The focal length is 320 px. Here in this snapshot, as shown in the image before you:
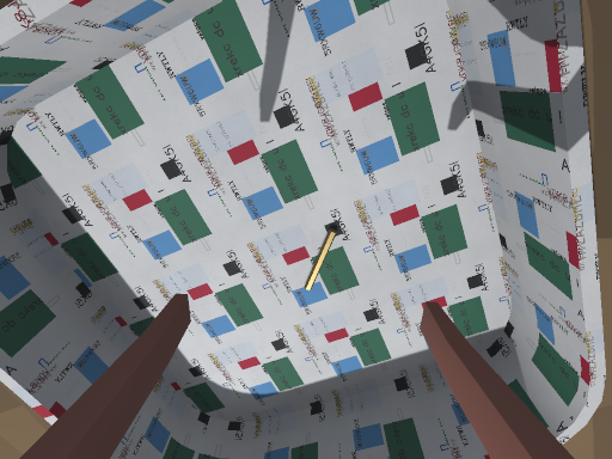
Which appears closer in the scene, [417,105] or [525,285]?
[417,105]

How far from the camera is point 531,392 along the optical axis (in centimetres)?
20.5

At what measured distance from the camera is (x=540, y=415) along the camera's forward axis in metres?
0.195

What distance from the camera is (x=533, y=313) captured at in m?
0.202

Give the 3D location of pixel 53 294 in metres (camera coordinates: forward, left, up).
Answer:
(0.206, 0.161, -0.042)

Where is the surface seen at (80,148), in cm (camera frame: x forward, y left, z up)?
(19.0, 13.2, 4.7)

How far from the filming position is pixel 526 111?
131 millimetres

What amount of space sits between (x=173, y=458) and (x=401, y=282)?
0.707 ft

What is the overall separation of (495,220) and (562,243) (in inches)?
2.54

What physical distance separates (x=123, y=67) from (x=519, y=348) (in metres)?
0.301

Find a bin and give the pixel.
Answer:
[251,197]

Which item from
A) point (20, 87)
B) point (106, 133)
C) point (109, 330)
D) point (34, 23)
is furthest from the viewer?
point (109, 330)

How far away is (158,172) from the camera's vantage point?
0.640ft

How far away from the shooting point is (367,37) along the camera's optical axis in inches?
6.45

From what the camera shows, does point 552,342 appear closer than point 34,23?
No

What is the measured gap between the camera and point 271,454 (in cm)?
25.7

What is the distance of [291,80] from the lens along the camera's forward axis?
0.567 feet

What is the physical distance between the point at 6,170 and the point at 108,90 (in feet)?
0.282
